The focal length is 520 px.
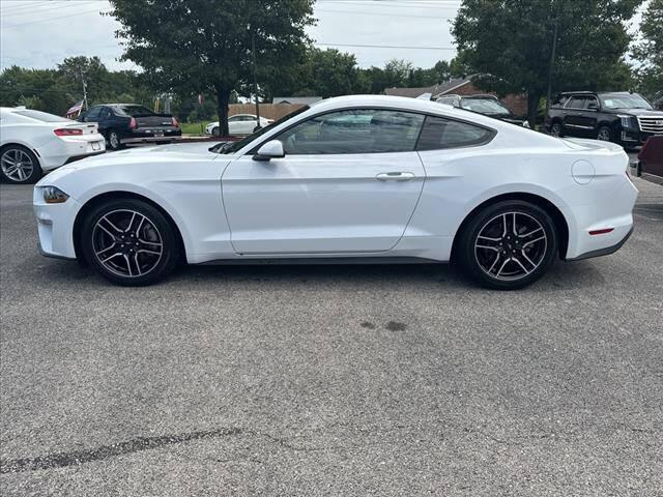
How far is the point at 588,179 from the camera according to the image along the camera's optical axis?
12.9 feet

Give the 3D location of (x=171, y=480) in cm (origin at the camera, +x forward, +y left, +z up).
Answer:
(208, 64, -93)

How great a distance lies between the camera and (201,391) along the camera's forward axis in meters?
2.71

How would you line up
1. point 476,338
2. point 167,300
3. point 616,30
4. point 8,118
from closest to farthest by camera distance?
1. point 476,338
2. point 167,300
3. point 8,118
4. point 616,30

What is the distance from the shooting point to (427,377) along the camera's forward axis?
284 cm

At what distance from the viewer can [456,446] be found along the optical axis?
2.27 meters

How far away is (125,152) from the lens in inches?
172

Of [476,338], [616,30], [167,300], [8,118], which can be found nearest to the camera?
[476,338]

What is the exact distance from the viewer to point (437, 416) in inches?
98.0

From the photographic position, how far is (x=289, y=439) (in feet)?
7.65

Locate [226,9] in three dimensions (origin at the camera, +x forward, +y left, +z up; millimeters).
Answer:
(18531, 3736, 8485)

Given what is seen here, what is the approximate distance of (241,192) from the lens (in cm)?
392

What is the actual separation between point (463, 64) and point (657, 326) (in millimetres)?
26284

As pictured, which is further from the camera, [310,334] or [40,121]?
[40,121]

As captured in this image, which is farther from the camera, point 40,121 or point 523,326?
point 40,121

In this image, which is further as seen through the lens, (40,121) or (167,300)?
(40,121)

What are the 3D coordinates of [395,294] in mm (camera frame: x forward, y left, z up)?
(4027, -492, -356)

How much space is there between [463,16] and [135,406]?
84.2 ft

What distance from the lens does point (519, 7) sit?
22.5 m

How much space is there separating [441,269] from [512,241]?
0.76 m

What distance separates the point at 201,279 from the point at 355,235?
4.52 feet

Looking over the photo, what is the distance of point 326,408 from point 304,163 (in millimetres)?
1981

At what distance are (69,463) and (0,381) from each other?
0.97 meters
